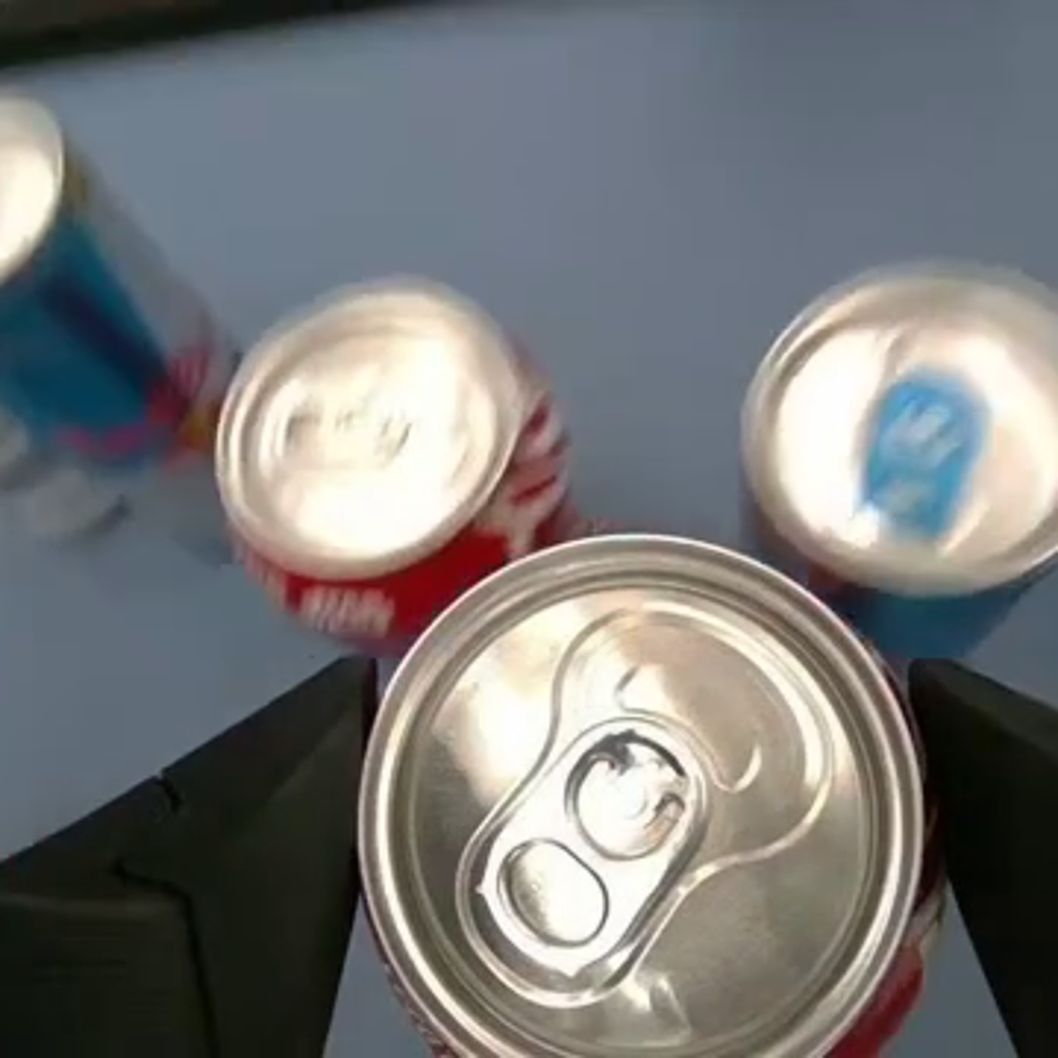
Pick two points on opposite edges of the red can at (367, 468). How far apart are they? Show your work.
Physical size ≈ 6.1 cm
Opposite edges: (241, 553), (524, 364)
Apparent size = √((524 − 241)² + (553 − 364)²) = 340 px
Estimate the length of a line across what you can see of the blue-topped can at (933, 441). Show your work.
Physical size ≈ 5.2 cm
Opposite edges: (802, 313), (1053, 557)
Apparent size = √((1053 − 802)² + (557 − 313)²) = 350 px
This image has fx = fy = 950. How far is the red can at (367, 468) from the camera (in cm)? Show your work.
Depth = focal length × physical size ÷ apparent size = 950 × 6.1 ÷ 340 = 17.0 cm
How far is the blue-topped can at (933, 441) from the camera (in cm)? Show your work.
Depth = focal length × physical size ÷ apparent size = 950 × 5.2 ÷ 350 = 14.1 cm
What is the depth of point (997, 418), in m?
0.137
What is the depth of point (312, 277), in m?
0.336
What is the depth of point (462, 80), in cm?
36.7
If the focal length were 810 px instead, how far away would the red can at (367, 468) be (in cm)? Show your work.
Depth = focal length × physical size ÷ apparent size = 810 × 6.1 ÷ 340 = 14.5 cm
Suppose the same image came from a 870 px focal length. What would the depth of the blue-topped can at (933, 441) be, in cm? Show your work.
Depth = focal length × physical size ÷ apparent size = 870 × 5.2 ÷ 350 = 12.9 cm
